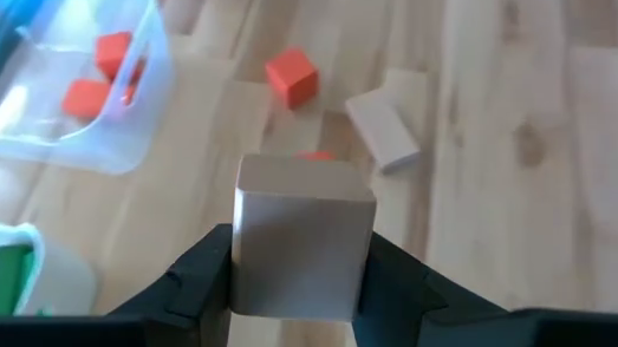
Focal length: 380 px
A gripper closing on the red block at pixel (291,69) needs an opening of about 3.5 cm.
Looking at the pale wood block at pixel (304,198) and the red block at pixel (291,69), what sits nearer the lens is the pale wood block.
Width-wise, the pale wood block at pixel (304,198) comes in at 2.9 cm.
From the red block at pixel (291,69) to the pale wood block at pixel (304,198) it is 23.0 cm.
